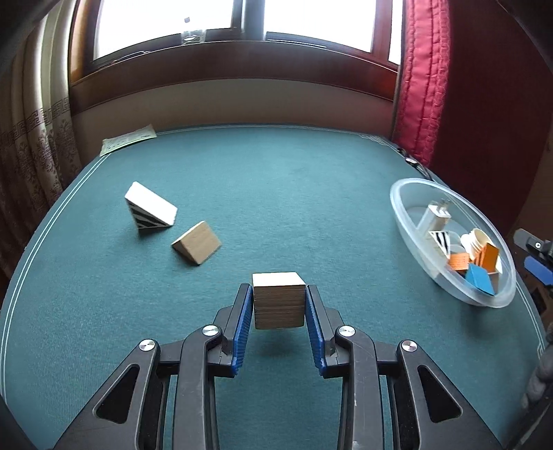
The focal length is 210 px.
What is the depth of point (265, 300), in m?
0.115
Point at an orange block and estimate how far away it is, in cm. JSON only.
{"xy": [456, 258], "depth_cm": 17.1}
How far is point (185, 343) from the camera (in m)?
0.069
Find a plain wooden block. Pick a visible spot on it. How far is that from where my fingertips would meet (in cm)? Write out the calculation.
Where the fingertips would meet: at (276, 290), depth ≈ 13.1 cm
Plain wooden block: at (198, 242), depth ≈ 17.3 cm
Forward = object depth − fingertip depth = 17.3 − 13.1 = 4.2 cm
Right of the fingertips ≈ -6.6 cm
Down from the fingertips ≈ -2.8 cm
Distance = √(forward² + right² + down²) = √(4.2² + (-6.6)² + (-2.8)²) = 8.3 cm
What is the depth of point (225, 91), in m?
0.452
